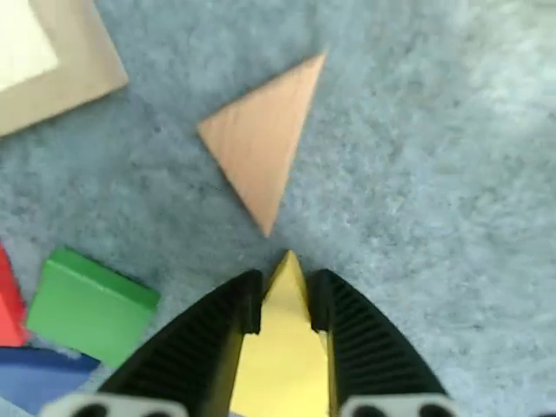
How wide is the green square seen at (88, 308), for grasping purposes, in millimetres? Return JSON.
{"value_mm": 35}
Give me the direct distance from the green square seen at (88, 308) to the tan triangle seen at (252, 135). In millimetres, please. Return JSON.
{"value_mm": 81}
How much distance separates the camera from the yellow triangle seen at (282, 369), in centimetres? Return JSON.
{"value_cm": 12.7}
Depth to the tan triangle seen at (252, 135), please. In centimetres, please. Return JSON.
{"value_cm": 9.1}
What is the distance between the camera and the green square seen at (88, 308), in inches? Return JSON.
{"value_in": 4.9}
